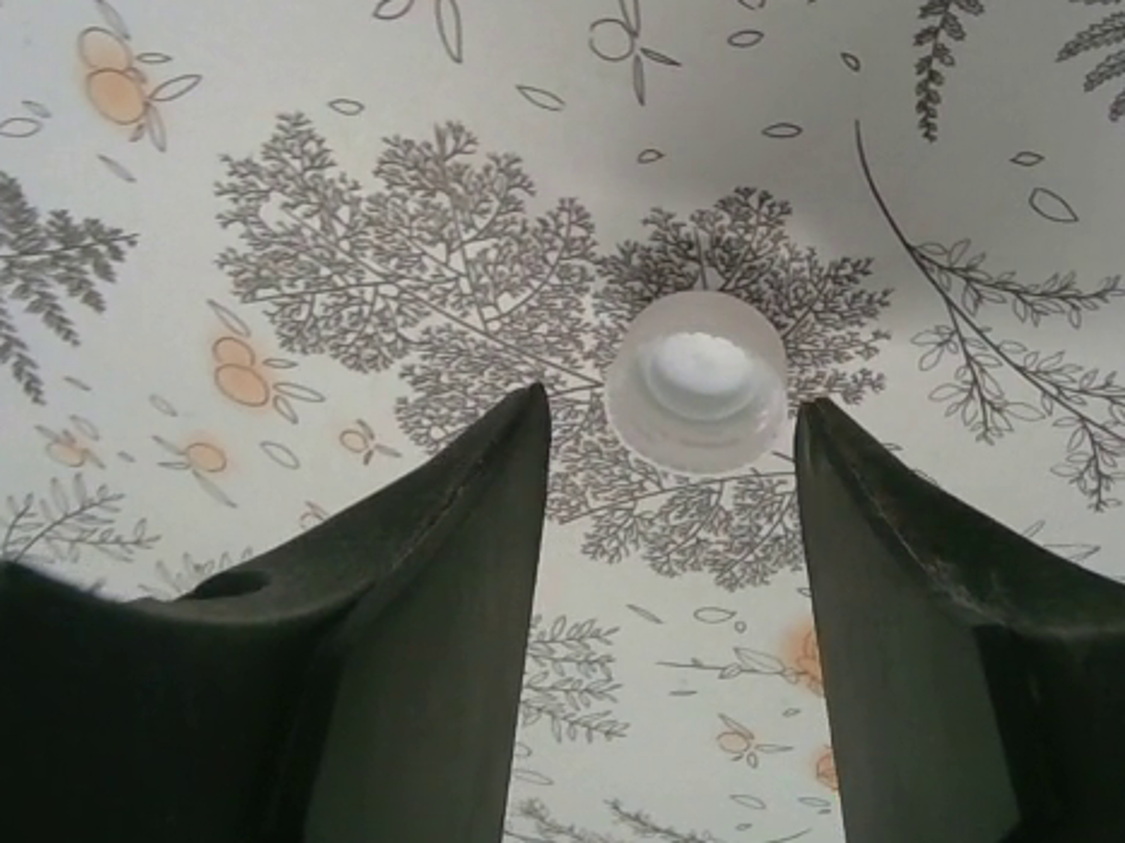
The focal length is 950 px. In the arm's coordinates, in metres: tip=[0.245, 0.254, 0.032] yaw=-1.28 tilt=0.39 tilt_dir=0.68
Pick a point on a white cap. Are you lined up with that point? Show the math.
White cap: at (697, 381)
Spot straight below the gripper: (688, 350)
Gap right in the image: about 0.001 m
Gap up in the image: about -0.006 m
Image right, in the arm's axes = (cos(yaw), sin(yaw)) = (cos(-1.28), sin(-1.28)) = (0.287, -0.958)
Image up, in the arm's axes = (-sin(yaw), cos(yaw)) = (0.958, 0.287)
Move = gap right * image right + gap up * image up = 0.001 * (0.287, -0.958) + (-0.006) * (0.958, 0.287) = (-0.005, -0.003) m
Target = tip + move = (0.245, 0.254) + (-0.005, -0.003) = (0.240, 0.251) m
Length of the move = sqrt((-0.005)^2 + (-0.003)^2) = 0.006 m
Lined up (within 0.02 m)? 0.006 < 0.02, so yes
